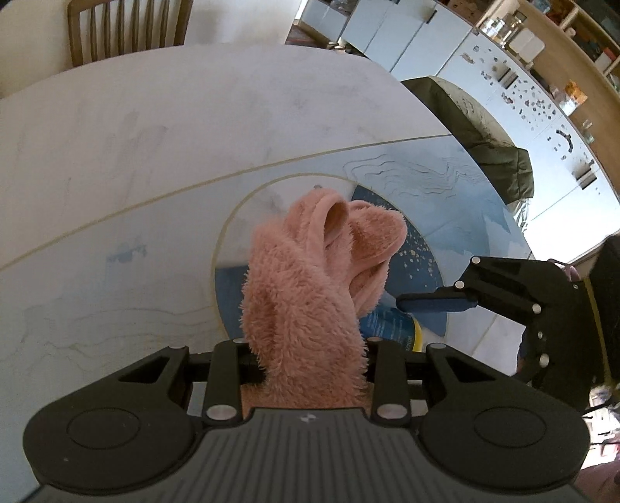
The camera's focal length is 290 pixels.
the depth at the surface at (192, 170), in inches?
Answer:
10.1
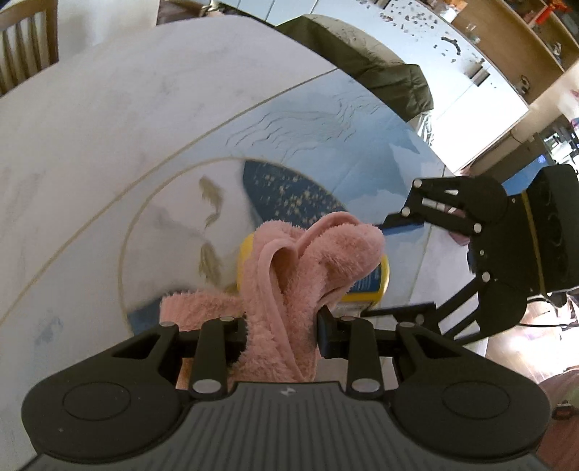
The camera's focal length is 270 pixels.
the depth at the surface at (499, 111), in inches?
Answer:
50.5
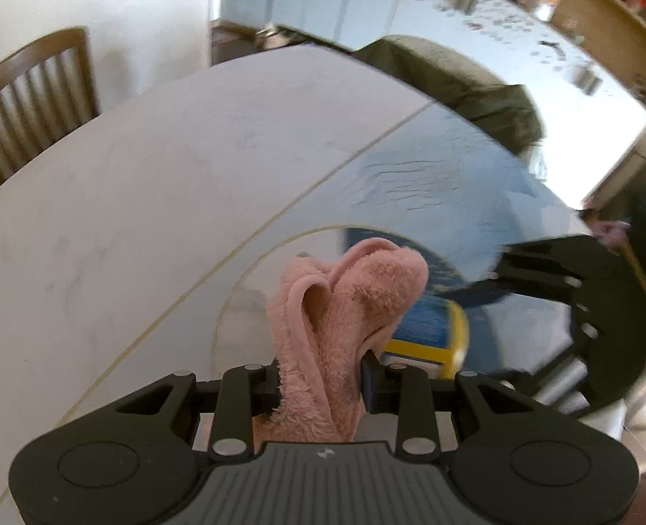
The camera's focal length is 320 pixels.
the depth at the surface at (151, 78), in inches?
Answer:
37.7
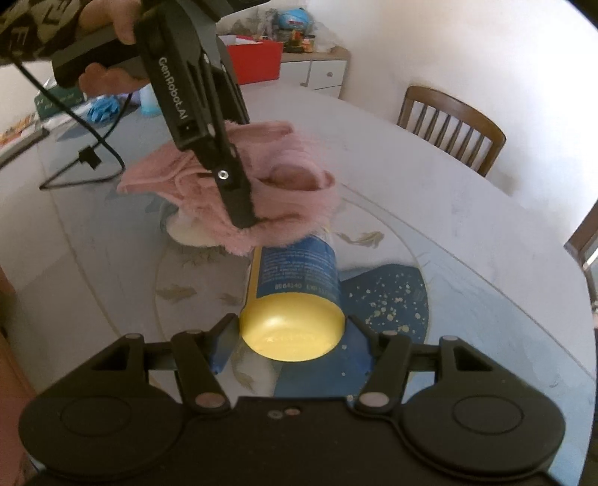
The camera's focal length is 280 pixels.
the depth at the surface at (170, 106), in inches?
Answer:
4.2
